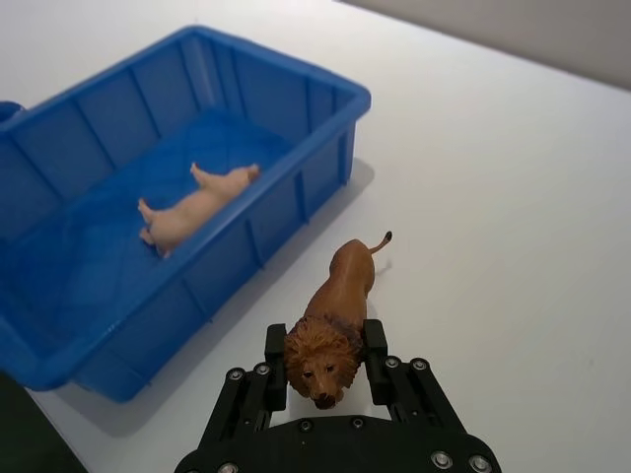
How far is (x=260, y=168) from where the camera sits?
0.314 meters

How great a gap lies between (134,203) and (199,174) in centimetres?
6.4

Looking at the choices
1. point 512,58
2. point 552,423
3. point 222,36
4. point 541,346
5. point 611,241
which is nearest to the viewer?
point 552,423

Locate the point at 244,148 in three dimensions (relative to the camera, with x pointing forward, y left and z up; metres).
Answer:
(0.327, 0.059, 0.075)

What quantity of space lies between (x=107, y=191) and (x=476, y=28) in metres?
0.407

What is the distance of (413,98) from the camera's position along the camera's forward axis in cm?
36.8

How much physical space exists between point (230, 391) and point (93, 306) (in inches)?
6.06

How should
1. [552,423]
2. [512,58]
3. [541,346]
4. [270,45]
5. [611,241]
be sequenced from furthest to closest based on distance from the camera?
[270,45] → [512,58] → [611,241] → [541,346] → [552,423]

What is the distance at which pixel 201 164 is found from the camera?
0.318 m

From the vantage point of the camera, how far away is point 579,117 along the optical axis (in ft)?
1.111

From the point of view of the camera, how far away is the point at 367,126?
345 millimetres

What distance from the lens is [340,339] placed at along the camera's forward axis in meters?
0.150

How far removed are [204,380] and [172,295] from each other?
59 millimetres

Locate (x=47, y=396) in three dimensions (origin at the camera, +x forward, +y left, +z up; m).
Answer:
(0.214, 0.148, -0.089)

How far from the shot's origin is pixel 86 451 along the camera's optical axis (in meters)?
0.198

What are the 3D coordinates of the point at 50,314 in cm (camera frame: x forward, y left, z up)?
(24.3, 16.6, -4.9)

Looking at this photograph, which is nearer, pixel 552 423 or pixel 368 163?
pixel 552 423

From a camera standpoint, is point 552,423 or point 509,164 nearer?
point 552,423

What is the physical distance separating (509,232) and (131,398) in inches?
10.25

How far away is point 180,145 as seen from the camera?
0.332m

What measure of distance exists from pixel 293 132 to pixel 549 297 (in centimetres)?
21.9

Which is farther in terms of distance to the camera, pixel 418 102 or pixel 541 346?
pixel 418 102

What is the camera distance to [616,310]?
0.233 m
